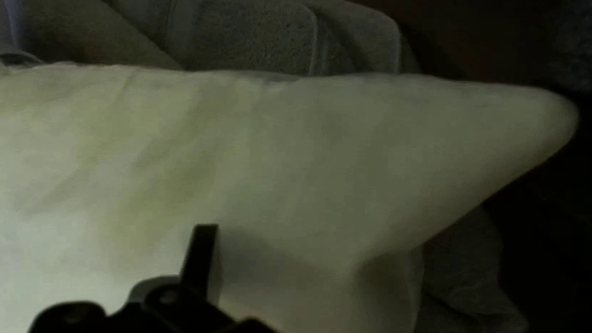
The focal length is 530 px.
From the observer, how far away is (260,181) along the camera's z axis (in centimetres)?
16.1

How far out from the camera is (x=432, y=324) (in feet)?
0.981

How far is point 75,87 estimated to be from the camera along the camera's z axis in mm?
214

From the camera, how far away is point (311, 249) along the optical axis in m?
0.154

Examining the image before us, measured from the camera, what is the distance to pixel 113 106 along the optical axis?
19.6 centimetres

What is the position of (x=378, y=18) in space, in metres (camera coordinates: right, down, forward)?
(0.046, -0.084, 0.305)

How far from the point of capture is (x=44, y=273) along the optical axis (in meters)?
0.175

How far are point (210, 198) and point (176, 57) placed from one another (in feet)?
0.726

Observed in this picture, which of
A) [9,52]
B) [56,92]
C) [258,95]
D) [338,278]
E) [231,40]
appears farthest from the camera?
[231,40]

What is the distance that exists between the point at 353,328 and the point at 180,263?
55mm

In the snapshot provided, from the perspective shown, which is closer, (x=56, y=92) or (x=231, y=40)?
(x=56, y=92)

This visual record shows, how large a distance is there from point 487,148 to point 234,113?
8.0 centimetres

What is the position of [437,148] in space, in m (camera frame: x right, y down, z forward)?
(0.041, -0.005, 0.158)

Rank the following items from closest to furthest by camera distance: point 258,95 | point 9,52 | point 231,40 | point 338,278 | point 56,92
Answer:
point 338,278 → point 258,95 → point 56,92 → point 9,52 → point 231,40

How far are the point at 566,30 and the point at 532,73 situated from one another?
120 mm

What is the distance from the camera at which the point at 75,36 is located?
35.4cm

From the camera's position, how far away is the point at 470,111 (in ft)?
0.528

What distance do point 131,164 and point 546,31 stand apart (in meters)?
0.218

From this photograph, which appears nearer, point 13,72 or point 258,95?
point 258,95

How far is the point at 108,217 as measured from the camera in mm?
170

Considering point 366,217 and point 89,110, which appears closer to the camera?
point 366,217

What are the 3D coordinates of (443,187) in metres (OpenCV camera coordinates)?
(0.043, 0.006, 0.156)

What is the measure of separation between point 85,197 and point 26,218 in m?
0.027
